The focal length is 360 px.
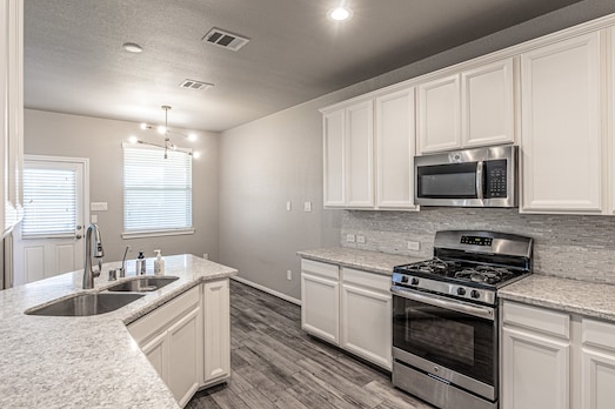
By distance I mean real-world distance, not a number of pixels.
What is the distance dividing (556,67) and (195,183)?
5804mm

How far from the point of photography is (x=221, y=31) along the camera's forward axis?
8.92 ft

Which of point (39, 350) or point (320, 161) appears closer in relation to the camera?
point (39, 350)

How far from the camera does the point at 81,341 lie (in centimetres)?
147

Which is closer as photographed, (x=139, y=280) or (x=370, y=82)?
(x=139, y=280)

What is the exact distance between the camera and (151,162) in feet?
20.2

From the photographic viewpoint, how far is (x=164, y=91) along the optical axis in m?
4.25

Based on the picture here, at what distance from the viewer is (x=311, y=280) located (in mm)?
3602

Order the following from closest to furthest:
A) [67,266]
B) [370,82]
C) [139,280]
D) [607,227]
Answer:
[607,227] < [139,280] < [370,82] < [67,266]

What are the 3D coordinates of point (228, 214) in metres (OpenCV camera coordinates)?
(-1.42, 0.18, 6.57)

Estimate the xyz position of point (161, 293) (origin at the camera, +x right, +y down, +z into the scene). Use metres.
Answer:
(-0.85, 0.52, 2.14)

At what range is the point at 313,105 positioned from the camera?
4547mm

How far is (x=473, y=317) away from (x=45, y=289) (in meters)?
2.63

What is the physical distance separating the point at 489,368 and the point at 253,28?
282 centimetres

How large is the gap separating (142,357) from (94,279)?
55.3 inches

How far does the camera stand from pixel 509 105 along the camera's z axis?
2.32m

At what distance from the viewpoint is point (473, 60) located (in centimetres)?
248

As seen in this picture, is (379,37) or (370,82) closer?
(379,37)

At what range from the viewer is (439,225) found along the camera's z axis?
3.06 meters

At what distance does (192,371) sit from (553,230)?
105 inches

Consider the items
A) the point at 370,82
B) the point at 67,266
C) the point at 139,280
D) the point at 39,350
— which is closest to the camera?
the point at 39,350

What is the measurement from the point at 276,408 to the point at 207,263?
1230mm

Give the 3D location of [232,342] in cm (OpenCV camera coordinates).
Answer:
(-75, 140, 366)
